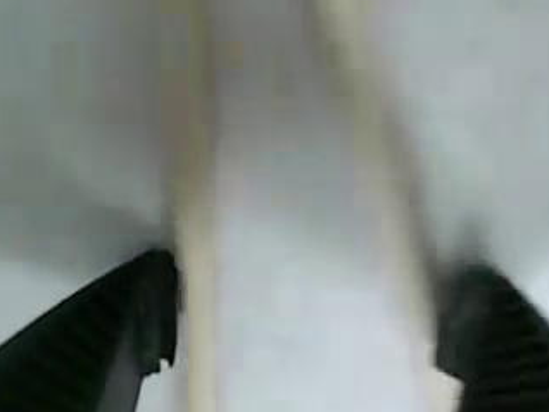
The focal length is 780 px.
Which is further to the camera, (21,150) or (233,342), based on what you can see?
(233,342)

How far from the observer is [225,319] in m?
0.12

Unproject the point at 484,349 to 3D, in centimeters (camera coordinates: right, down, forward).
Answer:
(2.8, 1.9, 10.5)

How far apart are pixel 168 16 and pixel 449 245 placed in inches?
2.07

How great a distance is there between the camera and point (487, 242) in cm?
11.4

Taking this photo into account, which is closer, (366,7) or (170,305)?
(366,7)

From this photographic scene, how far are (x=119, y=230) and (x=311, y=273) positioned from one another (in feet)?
0.10

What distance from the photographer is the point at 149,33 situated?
0.321 feet

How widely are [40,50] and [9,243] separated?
0.03 metres

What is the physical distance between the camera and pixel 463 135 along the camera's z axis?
4.19 inches

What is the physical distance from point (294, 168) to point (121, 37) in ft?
0.10

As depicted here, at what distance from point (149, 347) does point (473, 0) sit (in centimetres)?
6.7

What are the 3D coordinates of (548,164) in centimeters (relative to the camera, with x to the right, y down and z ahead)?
(3.7, -0.6, 10.9)

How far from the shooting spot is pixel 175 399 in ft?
0.43

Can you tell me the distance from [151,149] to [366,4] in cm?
3.5

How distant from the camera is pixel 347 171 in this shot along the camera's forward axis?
0.358 ft

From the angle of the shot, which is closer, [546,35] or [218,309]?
[546,35]

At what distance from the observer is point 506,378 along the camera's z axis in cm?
10.0

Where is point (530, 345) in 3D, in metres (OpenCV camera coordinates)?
(0.033, 0.018, 0.105)

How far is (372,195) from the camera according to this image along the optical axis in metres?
0.11

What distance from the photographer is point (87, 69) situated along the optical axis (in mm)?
99
